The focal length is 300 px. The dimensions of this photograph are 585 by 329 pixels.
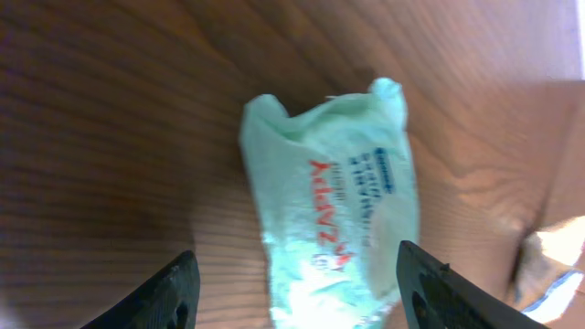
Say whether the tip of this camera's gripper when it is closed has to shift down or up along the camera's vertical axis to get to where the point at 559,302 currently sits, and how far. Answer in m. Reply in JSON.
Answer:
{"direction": "down", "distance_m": 0.171}

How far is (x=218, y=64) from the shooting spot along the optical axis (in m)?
0.100

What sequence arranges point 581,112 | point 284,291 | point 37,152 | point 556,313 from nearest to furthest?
1. point 37,152
2. point 284,291
3. point 556,313
4. point 581,112

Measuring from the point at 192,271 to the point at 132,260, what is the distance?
21mm

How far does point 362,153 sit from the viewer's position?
0.380 feet

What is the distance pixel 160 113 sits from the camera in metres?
0.091

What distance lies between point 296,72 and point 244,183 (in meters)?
0.050

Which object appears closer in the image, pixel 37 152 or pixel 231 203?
pixel 37 152

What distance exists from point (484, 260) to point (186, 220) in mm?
391

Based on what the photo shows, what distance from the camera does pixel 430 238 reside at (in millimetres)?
239

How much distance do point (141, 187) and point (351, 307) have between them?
9.2cm

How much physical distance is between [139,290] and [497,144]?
35.6 cm

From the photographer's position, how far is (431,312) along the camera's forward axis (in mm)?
76

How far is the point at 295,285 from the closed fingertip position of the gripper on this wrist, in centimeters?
2.4

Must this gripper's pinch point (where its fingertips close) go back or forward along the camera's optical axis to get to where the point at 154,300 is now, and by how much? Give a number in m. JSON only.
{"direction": "back", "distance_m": 0.030}

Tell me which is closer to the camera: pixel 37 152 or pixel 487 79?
pixel 37 152

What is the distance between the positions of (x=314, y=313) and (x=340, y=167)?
0.060m

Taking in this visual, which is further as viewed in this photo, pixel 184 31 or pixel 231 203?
pixel 231 203

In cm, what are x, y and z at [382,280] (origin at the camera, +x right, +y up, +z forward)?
(3.9, -4.9, 12.3)

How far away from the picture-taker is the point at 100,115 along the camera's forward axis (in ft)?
0.264

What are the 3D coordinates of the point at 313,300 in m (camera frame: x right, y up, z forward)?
(0.009, -0.054, 0.116)

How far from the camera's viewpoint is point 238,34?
0.336 ft

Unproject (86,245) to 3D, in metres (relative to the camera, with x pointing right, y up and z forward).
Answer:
(-0.058, -0.024, 0.084)

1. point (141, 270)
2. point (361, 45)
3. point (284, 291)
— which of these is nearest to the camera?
point (141, 270)

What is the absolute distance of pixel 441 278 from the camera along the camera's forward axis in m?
0.070

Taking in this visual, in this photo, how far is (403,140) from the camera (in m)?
0.130

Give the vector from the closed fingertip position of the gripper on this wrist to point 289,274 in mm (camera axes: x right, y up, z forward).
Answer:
(0, -8, 20)
